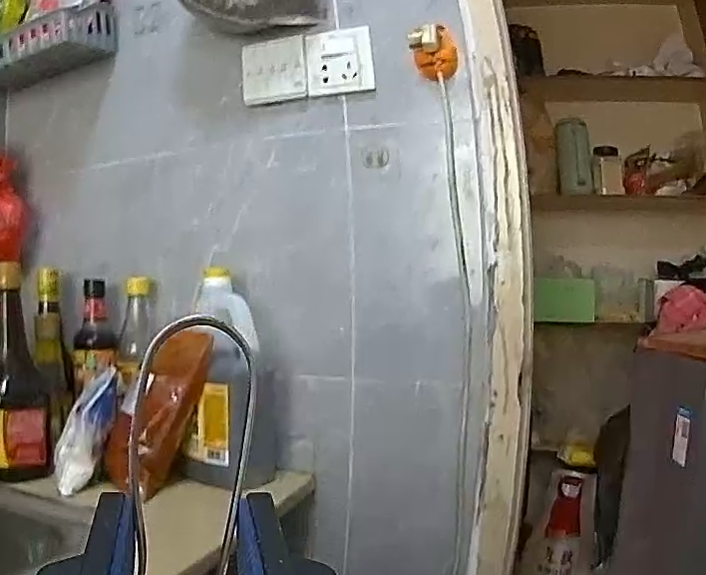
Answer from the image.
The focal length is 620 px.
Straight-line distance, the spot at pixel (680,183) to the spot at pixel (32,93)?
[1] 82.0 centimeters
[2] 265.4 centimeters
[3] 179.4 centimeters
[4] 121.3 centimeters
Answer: 3
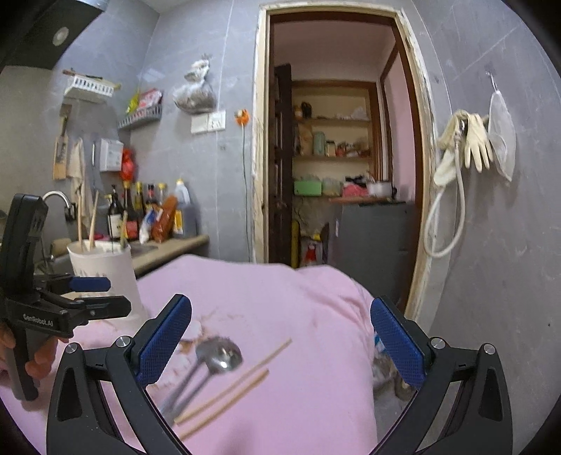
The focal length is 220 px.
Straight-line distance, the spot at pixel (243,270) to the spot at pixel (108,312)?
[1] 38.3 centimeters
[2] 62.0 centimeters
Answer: 1
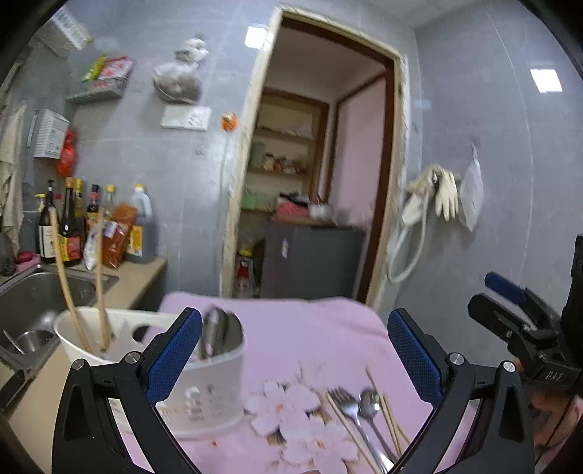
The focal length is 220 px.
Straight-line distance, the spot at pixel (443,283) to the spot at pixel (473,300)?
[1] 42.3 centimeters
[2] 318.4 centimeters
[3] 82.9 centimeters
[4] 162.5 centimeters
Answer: 3
